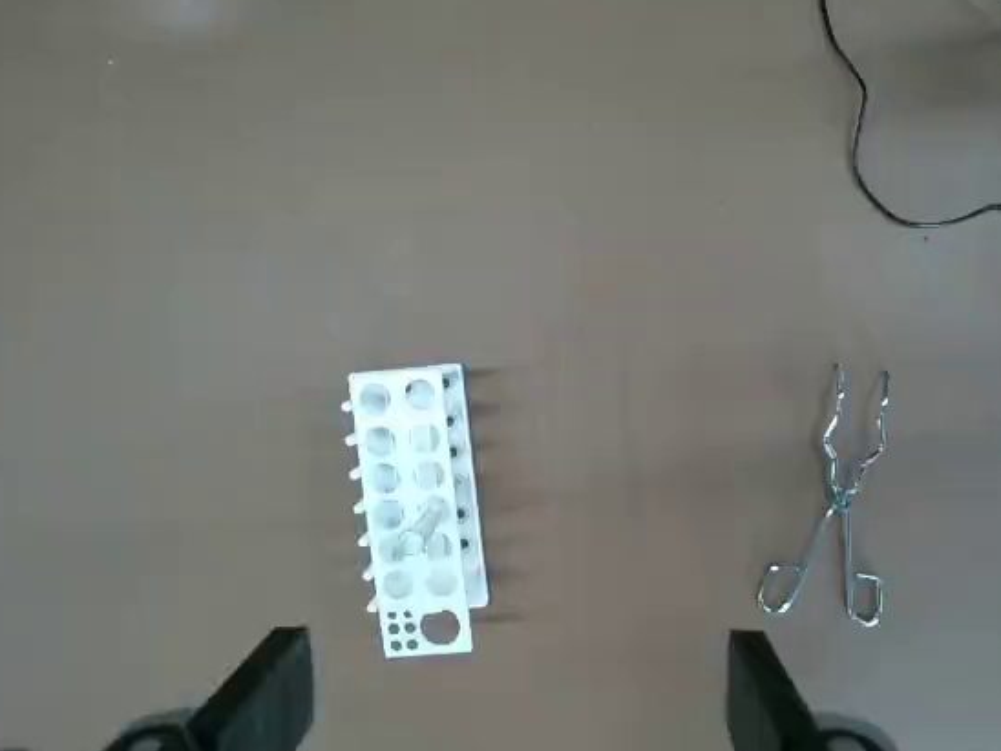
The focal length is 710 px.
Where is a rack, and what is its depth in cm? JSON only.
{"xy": [415, 510], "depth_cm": 54.0}
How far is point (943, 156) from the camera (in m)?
0.588
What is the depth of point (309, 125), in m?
0.602
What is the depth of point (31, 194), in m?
0.616
